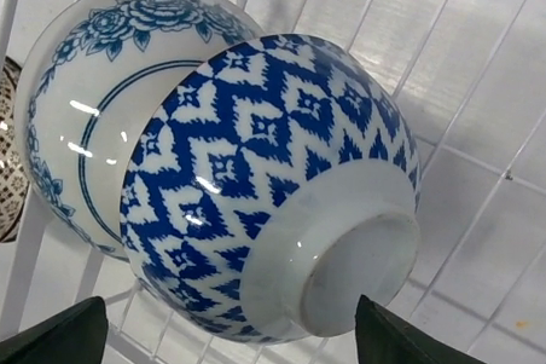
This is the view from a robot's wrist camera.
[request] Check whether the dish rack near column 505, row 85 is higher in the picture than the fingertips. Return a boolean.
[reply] True.
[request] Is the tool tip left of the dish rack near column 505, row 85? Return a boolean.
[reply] true
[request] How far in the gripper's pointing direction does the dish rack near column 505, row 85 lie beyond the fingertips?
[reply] 11.4 centimeters or so.
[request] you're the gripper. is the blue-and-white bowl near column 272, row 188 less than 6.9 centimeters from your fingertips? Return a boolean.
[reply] true
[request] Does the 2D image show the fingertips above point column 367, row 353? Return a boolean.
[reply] True.
